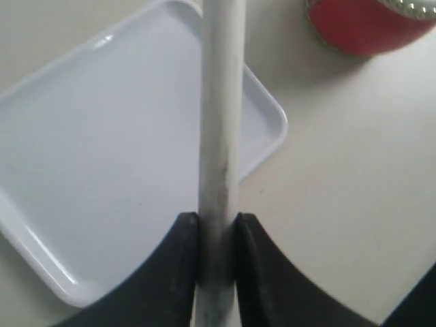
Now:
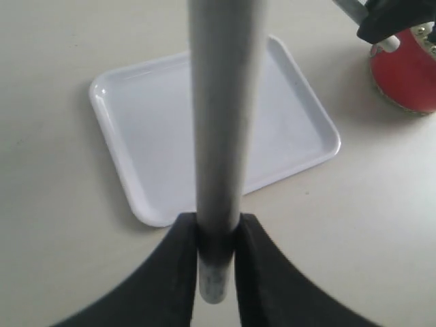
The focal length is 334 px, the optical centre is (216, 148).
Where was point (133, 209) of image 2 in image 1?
[58, 294]
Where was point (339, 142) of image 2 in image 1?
[286, 122]
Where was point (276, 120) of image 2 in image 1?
hidden
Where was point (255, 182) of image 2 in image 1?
hidden
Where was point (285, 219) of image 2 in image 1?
hidden
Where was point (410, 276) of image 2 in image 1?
[378, 249]
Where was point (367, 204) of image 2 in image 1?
[326, 185]
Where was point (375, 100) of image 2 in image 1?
[315, 51]
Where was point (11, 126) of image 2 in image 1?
out of view
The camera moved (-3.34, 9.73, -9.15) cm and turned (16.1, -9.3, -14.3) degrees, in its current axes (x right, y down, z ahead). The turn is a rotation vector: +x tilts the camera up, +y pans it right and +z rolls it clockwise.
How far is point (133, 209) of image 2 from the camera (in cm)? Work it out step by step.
In image 1: (58, 294)
Lens distortion: small
Without the rotation = (58, 294) rotated by (-16.1, 9.3, 14.3) degrees = (56, 362)
Parallax in y = 362 − 209 = 153 px
Pixels from centre = 362 − 148 = 214 px
Depth = (focal length × move down − pixels from centre × move ahead) / parallax = (334 × 9.73 − 214 × (-9.15)) / 153 = (3249.82 − (-1958.1)) / 153 = 5207.92 / 153 = 34.0 cm
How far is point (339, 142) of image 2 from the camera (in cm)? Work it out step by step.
In image 1: (286, 122)
Lens distortion: small
Without the rotation = (286, 122) rotated by (-16.1, 9.3, 14.3) degrees = (340, 244)
Parallax in y = 244 − 142 = 102 px
Pixels from centre = 244 − 148 = 96 px
Depth = (focal length × move down − pixels from centre × move ahead) / parallax = (334 × 9.73 − 96 × (-9.15)) / 102 = (3249.82 − (-878.4)) / 102 = 4128.22 / 102 = 40.5 cm
